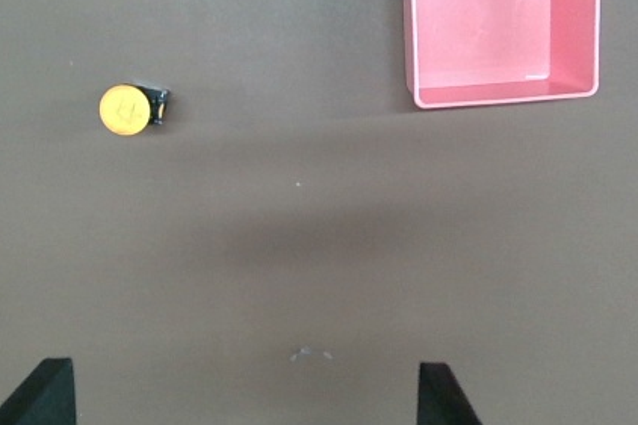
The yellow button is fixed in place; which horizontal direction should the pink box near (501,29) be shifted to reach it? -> left
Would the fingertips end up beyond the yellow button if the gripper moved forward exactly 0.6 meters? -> yes
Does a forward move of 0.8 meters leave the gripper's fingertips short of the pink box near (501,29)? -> no
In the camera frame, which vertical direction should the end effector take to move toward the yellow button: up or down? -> up
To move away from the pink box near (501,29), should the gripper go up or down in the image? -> down
